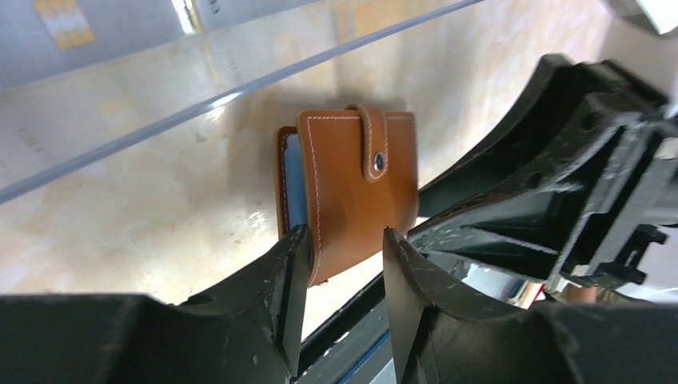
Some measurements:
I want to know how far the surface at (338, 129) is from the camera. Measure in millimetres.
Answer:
Approximately 157 millimetres.
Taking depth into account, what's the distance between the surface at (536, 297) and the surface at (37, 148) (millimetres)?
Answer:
About 967 millimetres apart.
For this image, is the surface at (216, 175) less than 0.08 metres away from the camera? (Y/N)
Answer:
N.
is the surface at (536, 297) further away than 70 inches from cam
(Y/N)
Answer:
N.
